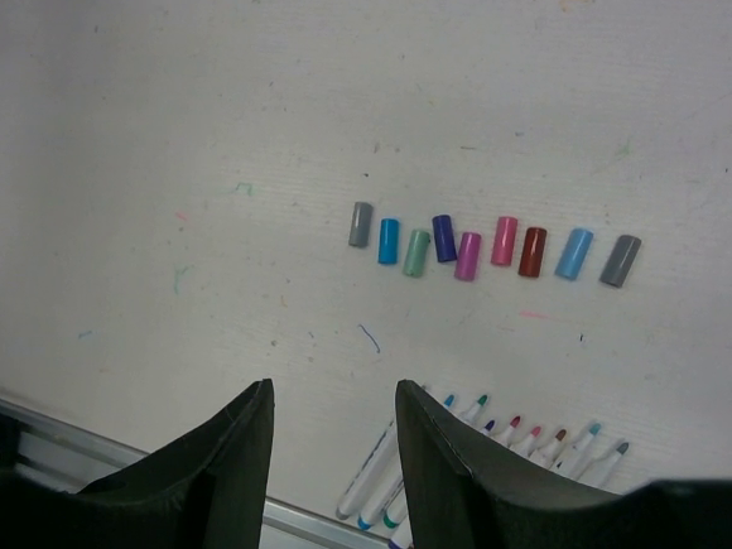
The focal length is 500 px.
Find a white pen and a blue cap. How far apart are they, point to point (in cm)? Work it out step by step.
White pen: pixel (571, 454), depth ≈ 30.0 cm
Blue cap: pixel (578, 242), depth ≈ 29.9 cm
Offset in the image plane ≈ 12.9 cm
Depth offset = 30.0 - 29.9 = 0.1 cm
Distance = sqrt(offset in the image plane^2 + depth offset^2) = sqrt(12.9^2 + 0.1^2) = 12.9 cm
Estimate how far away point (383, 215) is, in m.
0.35
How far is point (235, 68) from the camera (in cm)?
38.6
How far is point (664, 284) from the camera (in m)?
0.29
